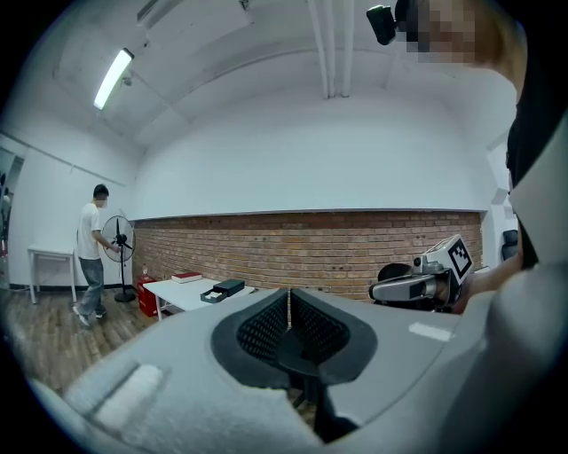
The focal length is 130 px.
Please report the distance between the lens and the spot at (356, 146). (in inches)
About 38.7 inches from the camera.
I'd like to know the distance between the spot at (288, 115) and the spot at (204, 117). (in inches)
Roughly 56.8 inches.
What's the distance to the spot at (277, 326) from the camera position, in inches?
3.2 inches or so.
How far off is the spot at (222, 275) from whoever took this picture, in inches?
I'd say 48.3 inches.
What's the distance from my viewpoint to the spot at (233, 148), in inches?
Estimated at 50.0 inches.
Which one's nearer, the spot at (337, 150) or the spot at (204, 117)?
That's the spot at (337, 150).
